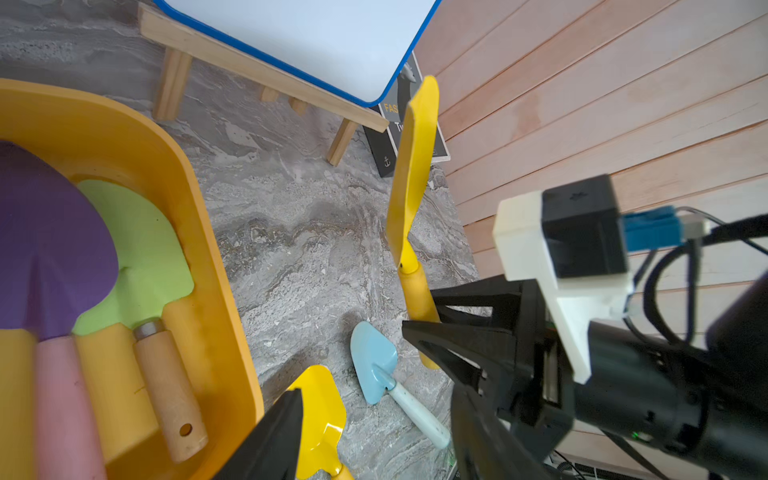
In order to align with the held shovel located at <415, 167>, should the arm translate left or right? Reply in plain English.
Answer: My answer: right.
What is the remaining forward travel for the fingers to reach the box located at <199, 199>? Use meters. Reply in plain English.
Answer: Something like 0.114 meters.
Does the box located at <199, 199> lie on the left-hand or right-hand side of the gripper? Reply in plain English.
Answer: Left, that's it.
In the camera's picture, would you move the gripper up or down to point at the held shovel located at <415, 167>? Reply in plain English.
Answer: Move the hand up.
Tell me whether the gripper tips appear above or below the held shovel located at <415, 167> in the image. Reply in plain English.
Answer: The gripper tips appear below the held shovel located at <415, 167> in the image.
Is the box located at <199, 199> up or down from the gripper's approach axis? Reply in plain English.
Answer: You'd move up.
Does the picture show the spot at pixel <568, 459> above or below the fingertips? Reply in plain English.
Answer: In the picture, the spot at pixel <568, 459> is below the fingertips.
